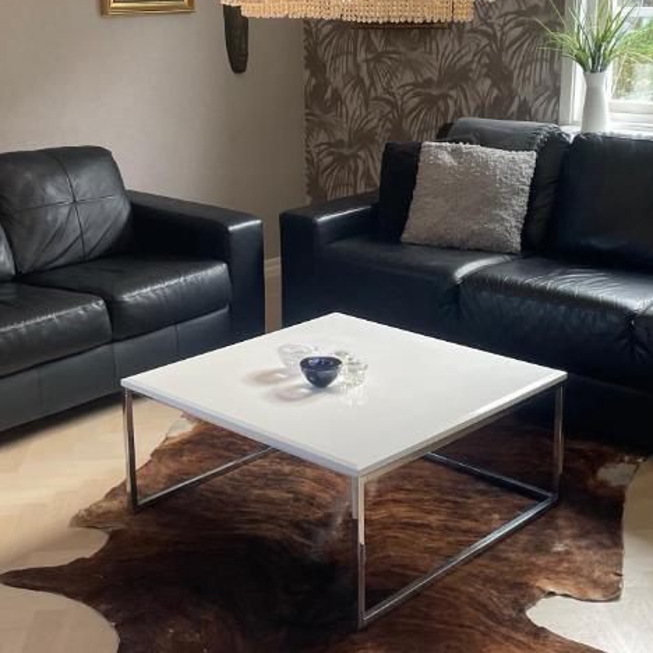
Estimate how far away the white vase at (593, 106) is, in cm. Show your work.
Edges: (597, 72), (593, 133)
True span ≈ 25.5 cm
Span in pixels = √((597 - 593)² + (133 - 72)²) = 61 px
Focal length ≈ 1060 px
Depth = focal length · true span / span in pixels = 1060 · 25.5 / 61 = 443.1 cm
